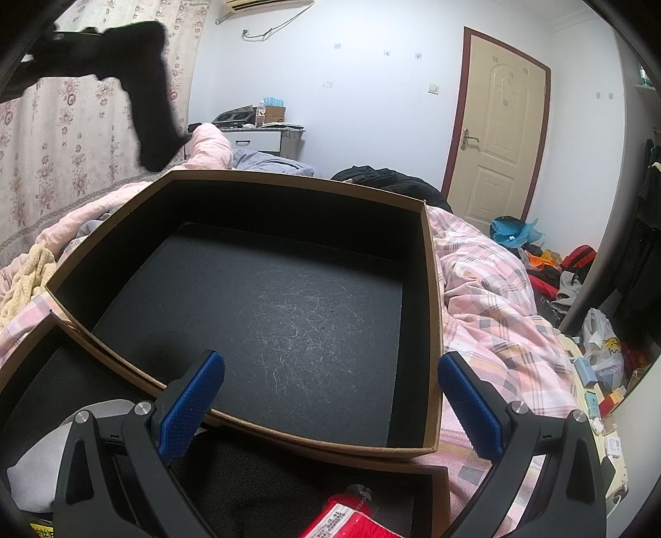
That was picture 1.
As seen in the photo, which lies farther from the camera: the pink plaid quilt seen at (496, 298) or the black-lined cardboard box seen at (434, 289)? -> The pink plaid quilt.
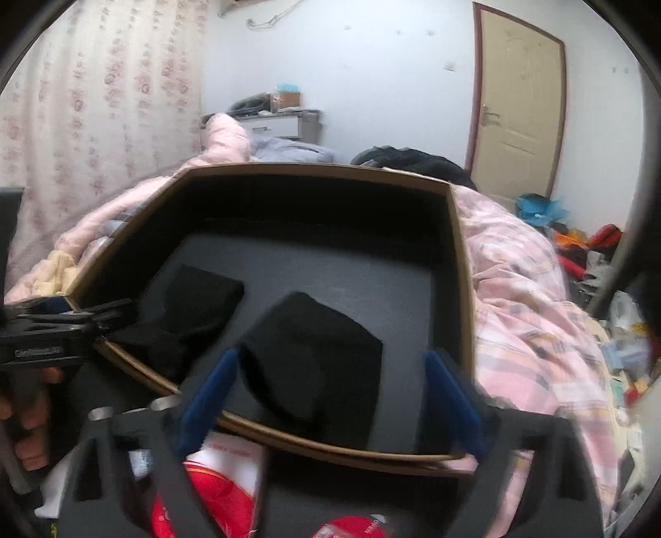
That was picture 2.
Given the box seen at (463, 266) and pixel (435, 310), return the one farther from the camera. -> Pixel (435, 310).
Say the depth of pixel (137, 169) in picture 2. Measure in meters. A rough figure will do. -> 1.17 metres.
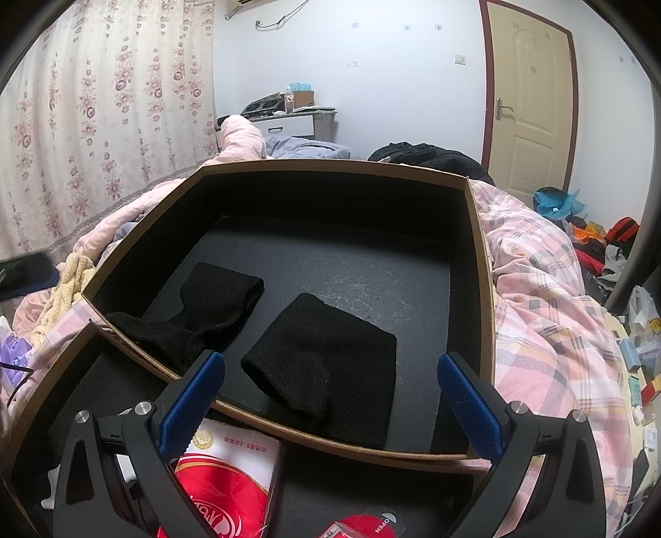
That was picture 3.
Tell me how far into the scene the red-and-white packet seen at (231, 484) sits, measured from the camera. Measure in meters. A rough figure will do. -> 0.09 metres.
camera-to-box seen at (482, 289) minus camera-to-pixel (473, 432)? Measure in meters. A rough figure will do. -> 0.06 metres.
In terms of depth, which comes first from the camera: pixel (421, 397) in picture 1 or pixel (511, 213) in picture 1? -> Pixel (421, 397) in picture 1.
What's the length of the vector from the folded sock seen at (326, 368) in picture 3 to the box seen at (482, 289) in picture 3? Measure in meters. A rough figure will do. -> 0.10 metres.
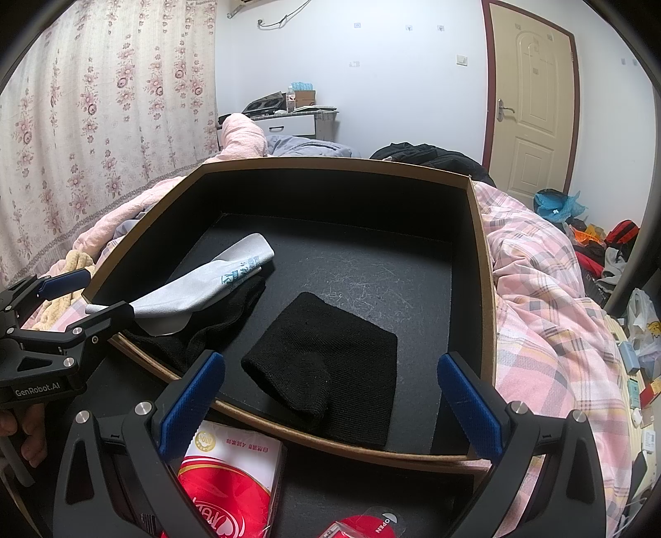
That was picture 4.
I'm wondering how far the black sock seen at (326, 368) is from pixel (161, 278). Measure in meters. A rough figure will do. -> 0.23 metres.
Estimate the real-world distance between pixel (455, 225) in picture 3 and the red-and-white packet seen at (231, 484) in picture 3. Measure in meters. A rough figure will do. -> 0.27 metres.
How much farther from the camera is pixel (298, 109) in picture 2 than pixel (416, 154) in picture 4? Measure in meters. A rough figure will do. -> 0.73 metres.
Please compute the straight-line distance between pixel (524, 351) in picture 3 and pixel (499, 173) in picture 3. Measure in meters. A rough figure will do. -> 2.17 metres.
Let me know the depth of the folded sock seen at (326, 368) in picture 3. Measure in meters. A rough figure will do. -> 0.14 metres.
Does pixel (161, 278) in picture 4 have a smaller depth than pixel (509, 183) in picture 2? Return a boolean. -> True
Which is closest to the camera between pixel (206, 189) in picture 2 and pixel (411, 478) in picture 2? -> Pixel (411, 478) in picture 2.
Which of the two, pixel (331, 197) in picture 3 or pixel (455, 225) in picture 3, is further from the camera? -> Pixel (331, 197) in picture 3.
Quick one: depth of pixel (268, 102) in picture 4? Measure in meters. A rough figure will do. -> 1.67 metres.
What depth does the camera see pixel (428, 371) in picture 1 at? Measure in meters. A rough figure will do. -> 0.13 metres.
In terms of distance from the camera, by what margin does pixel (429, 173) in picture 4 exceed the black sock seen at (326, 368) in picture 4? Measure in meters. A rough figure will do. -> 0.06 metres.
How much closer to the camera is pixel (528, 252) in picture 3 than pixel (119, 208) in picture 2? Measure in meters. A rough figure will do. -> 0.06 metres.
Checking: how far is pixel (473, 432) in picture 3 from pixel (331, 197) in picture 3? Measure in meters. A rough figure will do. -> 0.25 metres.
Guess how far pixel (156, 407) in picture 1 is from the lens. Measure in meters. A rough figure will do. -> 0.06 metres.
